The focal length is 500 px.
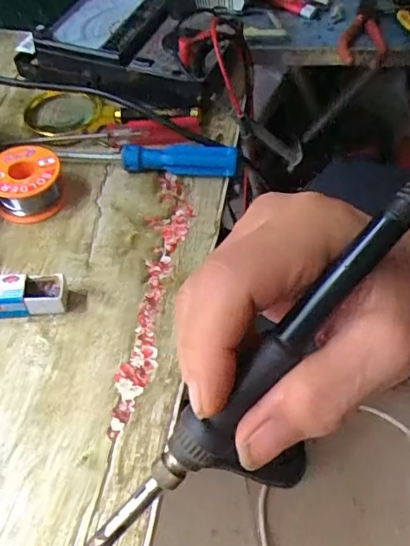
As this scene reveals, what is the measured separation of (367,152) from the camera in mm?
875

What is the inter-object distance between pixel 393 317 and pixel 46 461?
7.76 inches

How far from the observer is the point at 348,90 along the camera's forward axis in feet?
2.269

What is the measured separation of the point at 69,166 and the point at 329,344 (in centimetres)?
29.8

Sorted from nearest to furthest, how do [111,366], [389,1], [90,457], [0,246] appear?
[90,457] < [111,366] < [0,246] < [389,1]

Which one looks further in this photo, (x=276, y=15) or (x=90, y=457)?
(x=276, y=15)

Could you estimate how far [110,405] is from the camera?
0.288m

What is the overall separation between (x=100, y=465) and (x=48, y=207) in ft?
0.647

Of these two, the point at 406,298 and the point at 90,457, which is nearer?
the point at 406,298

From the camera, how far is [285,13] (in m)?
0.592

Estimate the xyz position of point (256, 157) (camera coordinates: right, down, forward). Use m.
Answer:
(0.047, -0.106, 0.462)

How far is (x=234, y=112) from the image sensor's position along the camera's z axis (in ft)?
1.395

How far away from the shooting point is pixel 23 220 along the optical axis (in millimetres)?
373

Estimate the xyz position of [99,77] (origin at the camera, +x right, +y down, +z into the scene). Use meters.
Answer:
(-0.094, -0.174, 0.448)

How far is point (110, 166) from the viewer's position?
1.347 feet

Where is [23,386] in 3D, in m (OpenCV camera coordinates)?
(-0.107, 0.067, 0.295)

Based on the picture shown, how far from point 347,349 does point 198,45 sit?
318mm

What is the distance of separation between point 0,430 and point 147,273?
13.2cm

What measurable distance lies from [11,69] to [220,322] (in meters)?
0.443

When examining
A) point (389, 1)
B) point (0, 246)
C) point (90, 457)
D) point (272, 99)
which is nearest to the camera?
point (90, 457)

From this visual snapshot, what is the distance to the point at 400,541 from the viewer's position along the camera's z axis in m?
0.687

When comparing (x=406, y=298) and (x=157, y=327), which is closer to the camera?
(x=406, y=298)

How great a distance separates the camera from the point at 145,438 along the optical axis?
277 millimetres
